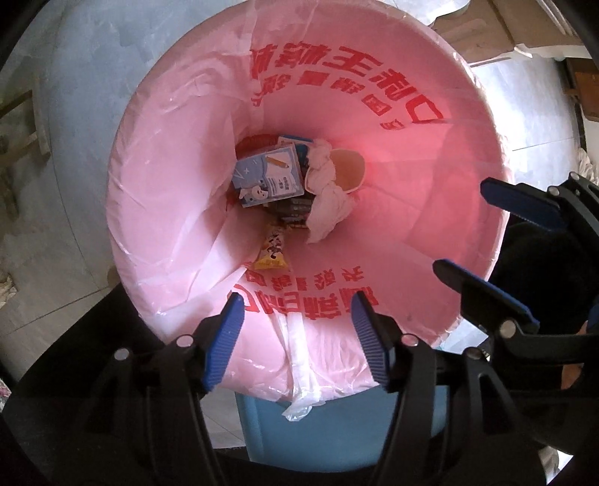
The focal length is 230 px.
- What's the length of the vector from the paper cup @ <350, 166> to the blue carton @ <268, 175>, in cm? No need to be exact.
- 10 cm
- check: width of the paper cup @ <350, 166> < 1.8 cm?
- No
